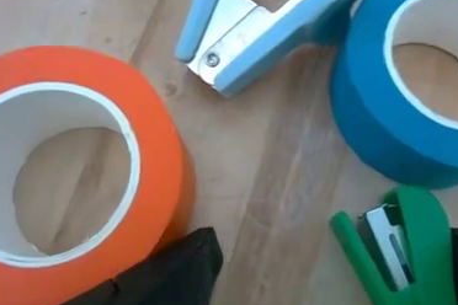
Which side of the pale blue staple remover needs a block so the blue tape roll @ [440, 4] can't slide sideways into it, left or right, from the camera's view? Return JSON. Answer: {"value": "right"}
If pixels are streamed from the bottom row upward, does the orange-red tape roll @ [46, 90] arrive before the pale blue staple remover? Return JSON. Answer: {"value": "yes"}
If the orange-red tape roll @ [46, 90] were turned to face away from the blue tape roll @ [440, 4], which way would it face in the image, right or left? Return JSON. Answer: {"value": "left"}
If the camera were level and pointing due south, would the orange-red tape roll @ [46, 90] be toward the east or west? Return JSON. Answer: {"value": "east"}
